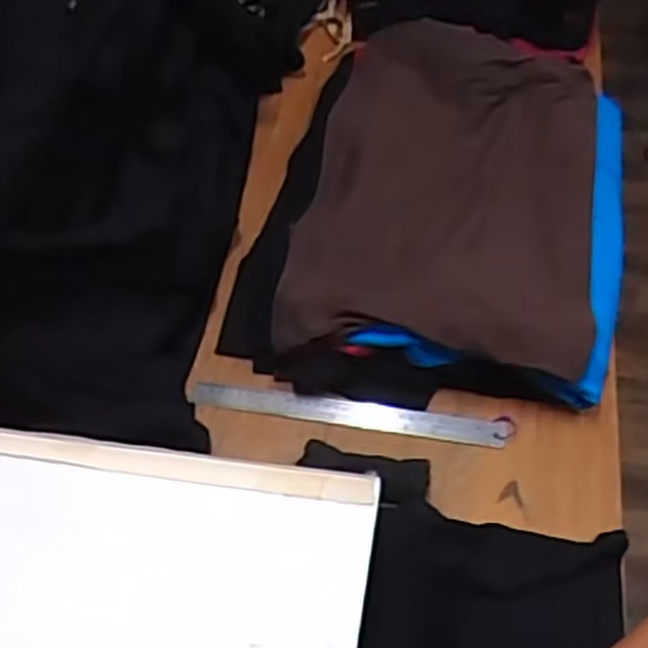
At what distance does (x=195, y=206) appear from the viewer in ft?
3.015

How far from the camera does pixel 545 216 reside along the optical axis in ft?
3.156

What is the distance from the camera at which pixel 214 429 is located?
0.839 metres

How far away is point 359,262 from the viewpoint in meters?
0.864

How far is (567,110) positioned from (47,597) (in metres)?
0.839

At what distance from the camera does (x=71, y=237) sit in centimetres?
75.3

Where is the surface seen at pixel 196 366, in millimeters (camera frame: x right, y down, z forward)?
(-132, 49, 900)

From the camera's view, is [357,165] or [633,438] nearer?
[357,165]

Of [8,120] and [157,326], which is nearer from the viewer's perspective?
[8,120]

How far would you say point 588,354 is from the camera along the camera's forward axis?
80.3cm

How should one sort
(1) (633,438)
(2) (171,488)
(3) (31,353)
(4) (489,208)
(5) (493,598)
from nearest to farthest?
(2) (171,488) → (5) (493,598) → (3) (31,353) → (4) (489,208) → (1) (633,438)

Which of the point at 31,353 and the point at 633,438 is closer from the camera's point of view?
the point at 31,353

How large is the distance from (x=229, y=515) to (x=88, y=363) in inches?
9.86

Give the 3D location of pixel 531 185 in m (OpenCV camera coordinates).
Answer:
(0.254, -0.165, 0.991)

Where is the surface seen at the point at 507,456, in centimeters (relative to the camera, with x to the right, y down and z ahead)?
(18.8, 13.6, 80.9)

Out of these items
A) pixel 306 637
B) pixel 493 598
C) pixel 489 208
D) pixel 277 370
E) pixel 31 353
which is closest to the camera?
pixel 306 637

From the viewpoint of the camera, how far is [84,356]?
78.5cm

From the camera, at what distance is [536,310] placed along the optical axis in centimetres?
83.3

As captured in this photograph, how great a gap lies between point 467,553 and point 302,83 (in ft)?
2.390

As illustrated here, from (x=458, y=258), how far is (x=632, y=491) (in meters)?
0.958

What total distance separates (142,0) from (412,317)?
0.409 m

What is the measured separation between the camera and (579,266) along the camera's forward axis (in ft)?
2.948

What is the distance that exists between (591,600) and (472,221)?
0.449m
